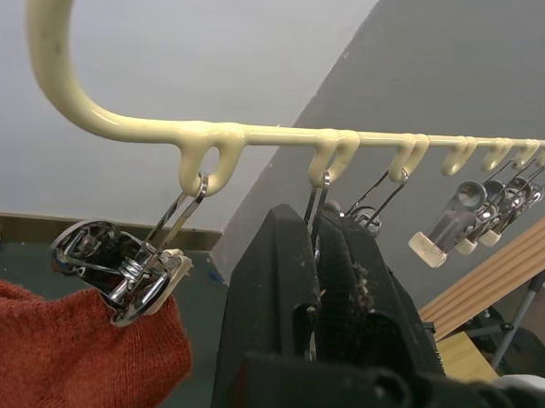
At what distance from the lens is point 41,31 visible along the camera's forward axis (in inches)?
2.44

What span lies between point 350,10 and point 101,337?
969 millimetres

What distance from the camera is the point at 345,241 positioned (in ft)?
0.27

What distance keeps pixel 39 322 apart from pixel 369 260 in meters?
0.11

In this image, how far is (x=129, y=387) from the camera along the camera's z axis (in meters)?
0.13

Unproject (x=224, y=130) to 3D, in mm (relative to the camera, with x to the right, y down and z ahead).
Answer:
(-11, -18, 87)

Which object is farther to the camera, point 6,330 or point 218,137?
point 6,330

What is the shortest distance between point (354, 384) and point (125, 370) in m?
0.11

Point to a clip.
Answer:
(322, 205)

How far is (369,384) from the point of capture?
0.05 metres

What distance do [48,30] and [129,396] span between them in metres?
0.12

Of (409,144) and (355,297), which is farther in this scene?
(409,144)

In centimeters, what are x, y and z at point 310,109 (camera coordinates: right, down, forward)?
(10.8, -27.2, 103.8)

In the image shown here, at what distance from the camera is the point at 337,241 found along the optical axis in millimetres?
82

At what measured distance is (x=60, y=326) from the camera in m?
0.12

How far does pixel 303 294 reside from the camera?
0.213ft

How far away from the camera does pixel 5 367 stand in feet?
0.42

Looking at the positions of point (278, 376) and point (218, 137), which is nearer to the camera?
point (278, 376)
